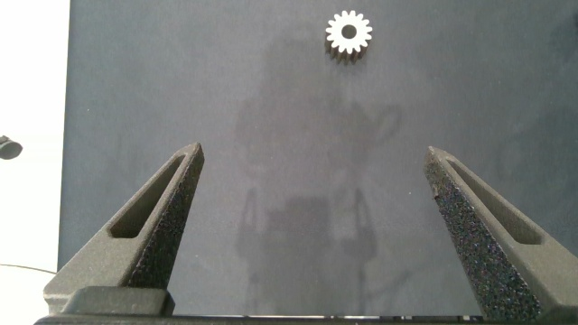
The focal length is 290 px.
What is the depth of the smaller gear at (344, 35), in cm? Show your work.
True span ~ 4.1 cm
Edge pixels: (327, 28), (367, 45)
Span in pixels = sqrt((367 - 327)**2 + (45 - 28)**2) = 43 px
Distance = focal length * true span / span in pixels = 290 * 4.1 / 43 = 27.7 cm
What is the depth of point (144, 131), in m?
0.300
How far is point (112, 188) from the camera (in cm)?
29.6
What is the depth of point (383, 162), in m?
0.284
